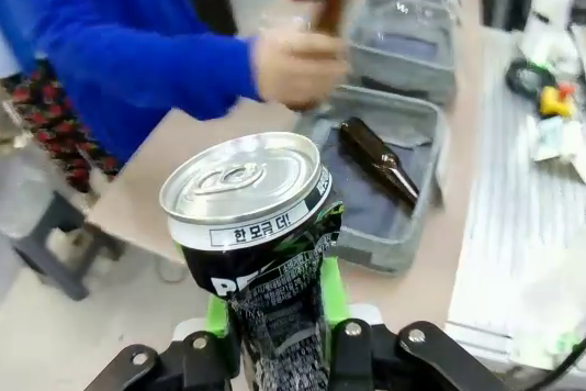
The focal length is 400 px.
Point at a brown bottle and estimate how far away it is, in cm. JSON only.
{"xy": [370, 152], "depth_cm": 60.2}
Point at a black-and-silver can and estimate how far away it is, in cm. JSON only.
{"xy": [252, 207], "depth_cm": 10.6}
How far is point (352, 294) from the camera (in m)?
0.507
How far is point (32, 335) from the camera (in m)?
1.235
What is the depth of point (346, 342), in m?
0.097
